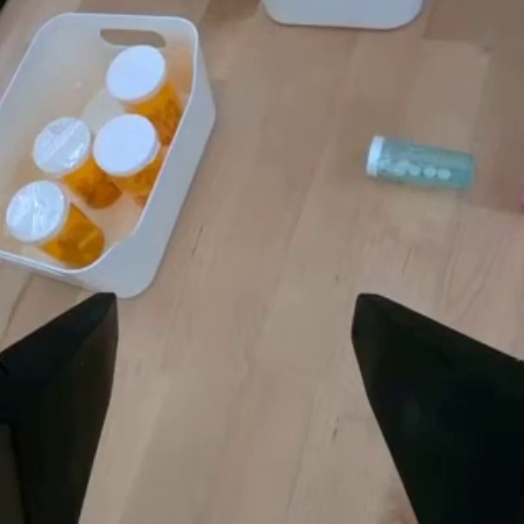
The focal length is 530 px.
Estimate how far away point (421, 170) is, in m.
0.35
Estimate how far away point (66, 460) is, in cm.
7.8
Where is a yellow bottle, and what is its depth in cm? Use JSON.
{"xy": [140, 87], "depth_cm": 37.8}
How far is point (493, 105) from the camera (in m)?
0.37
